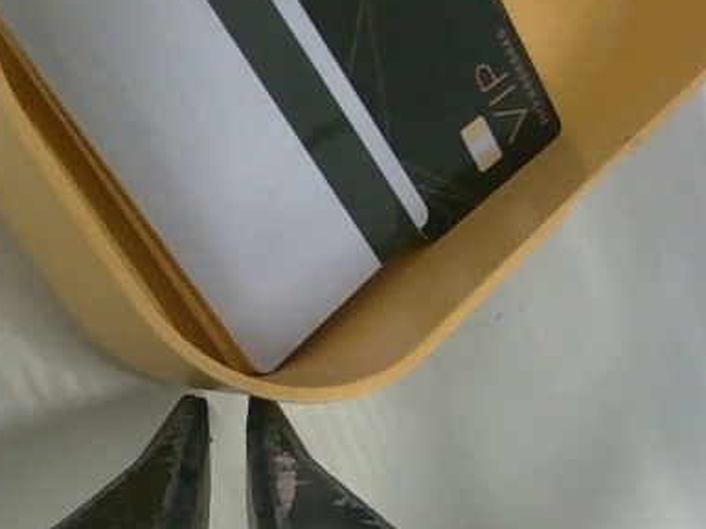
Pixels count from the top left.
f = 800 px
- What distance separates the spot at pixel 144,136 from the camera (metres)? Round it.
= 0.15
- Is the spot at pixel 330,305 less than 0.3 metres out from the lens?
= yes
- Tell me the distance from the viewpoint to the spot at pixel 434,491. Give it in metres. Round it.
= 0.19
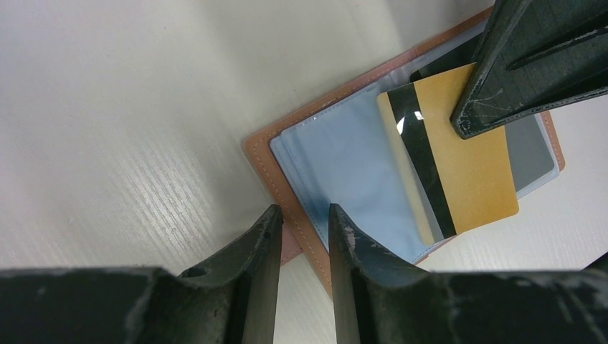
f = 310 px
- What distance separates the spot at pixel 403,38 from the camera (metres)? Round it.
= 0.16
- Is the spot at pixel 257,309 less than 0.1 metres out from the lens?
= yes
- Tell me the distance from the viewpoint to the spot at pixel 133,223. Give it in metres. Round it.
= 0.14
